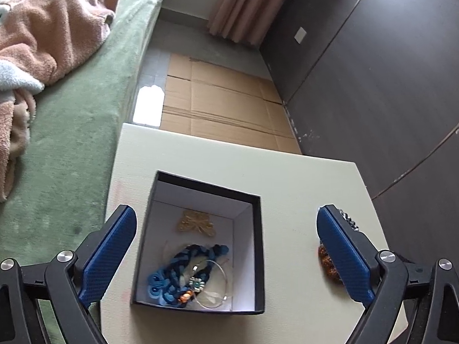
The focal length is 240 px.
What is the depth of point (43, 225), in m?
0.165
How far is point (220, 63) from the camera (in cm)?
138.7
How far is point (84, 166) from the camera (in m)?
0.226
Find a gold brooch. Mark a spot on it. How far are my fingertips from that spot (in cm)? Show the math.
Where the fingertips would meet: at (224, 201), depth ≈ 13.1 cm
Gold brooch: at (192, 220), depth ≈ 23.5 cm
Forward = object depth − fingertip depth = 23.5 − 13.1 = 10.4 cm
Right of the fingertips ≈ -3.4 cm
Down from the fingertips ≈ 4.9 cm
Distance = √(forward² + right² + down²) = √(10.4² + (-3.4)² + 4.9²) = 12.0 cm
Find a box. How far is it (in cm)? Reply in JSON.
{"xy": [235, 213], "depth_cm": 24.6}
